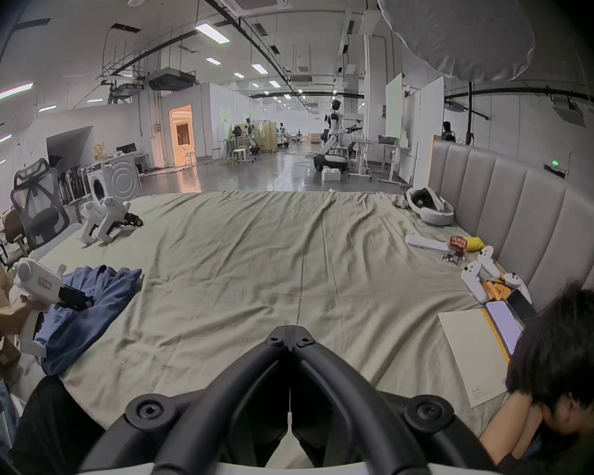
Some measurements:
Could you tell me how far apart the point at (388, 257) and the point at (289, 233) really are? 30.8 cm.
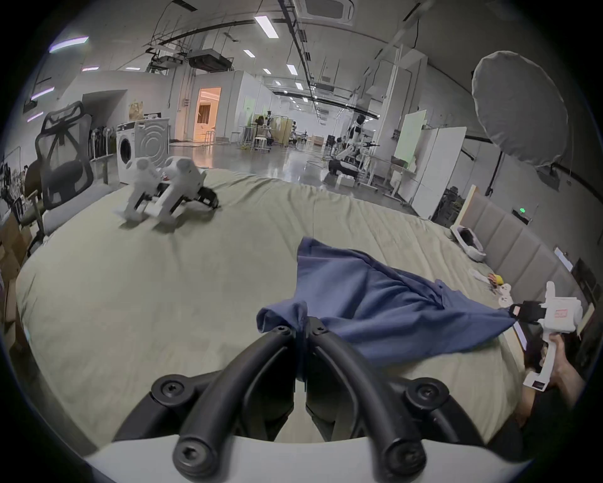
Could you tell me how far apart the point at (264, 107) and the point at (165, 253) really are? 786.9 cm.
